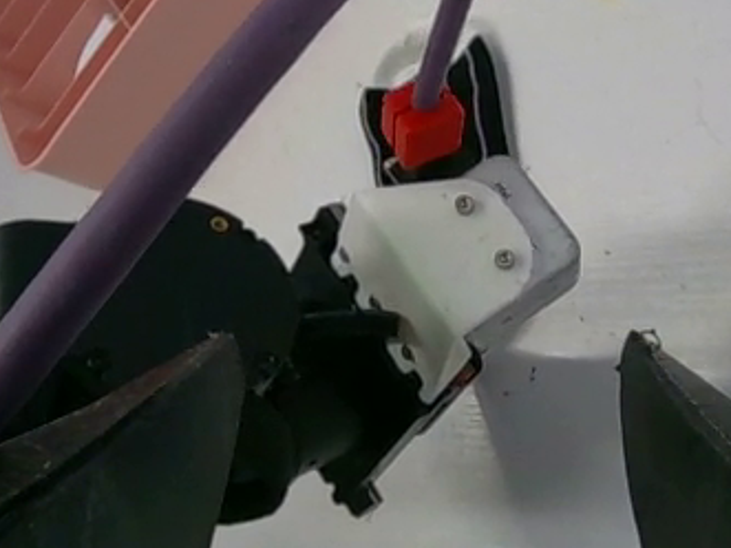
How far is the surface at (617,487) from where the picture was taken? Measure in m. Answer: 0.345 m
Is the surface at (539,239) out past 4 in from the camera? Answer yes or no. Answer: yes
